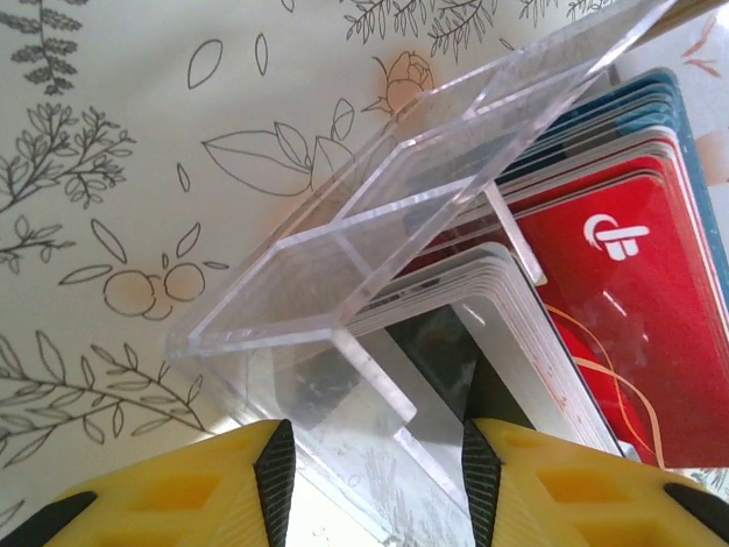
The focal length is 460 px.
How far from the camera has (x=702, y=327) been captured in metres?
0.082

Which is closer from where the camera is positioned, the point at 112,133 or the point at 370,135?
the point at 112,133

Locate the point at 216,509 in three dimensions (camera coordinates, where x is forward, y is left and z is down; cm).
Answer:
(6.0, 2.0, 3.1)

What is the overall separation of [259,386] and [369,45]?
3.52 inches

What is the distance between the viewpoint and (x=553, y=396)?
8.5 cm

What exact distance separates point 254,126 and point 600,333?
0.085m

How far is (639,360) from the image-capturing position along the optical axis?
8.8 cm

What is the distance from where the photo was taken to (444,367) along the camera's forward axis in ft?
0.266

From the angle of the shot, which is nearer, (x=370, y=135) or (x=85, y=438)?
(x=85, y=438)

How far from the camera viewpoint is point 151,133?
0.296 ft

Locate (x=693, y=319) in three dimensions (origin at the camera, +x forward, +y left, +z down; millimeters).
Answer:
(81, -60, 8)

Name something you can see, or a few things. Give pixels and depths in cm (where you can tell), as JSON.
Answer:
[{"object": "clear wall", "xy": [342, 262]}, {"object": "credit cards", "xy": [600, 284], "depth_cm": 8.1}]

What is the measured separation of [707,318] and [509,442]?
1.70 inches

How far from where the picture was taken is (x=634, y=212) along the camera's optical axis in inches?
2.84

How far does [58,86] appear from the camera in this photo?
8.1 cm

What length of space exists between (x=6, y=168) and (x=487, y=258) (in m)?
0.083

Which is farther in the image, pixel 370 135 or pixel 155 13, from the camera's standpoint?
pixel 370 135

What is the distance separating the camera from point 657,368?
3.49 inches
